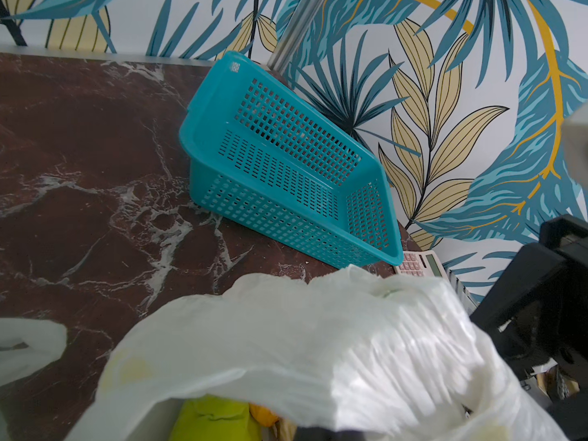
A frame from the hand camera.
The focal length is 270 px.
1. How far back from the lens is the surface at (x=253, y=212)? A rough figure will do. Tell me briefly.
Roughly 376mm.
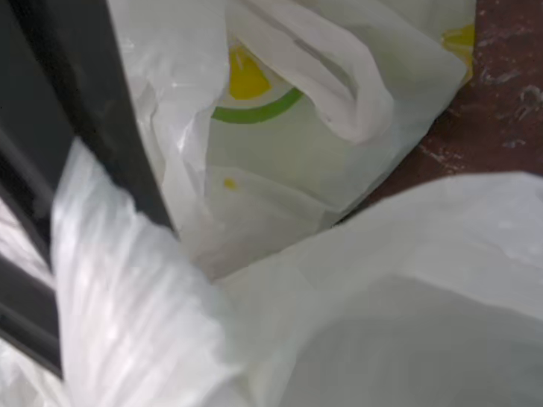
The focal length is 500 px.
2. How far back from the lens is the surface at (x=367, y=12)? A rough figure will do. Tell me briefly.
Roughly 300mm.
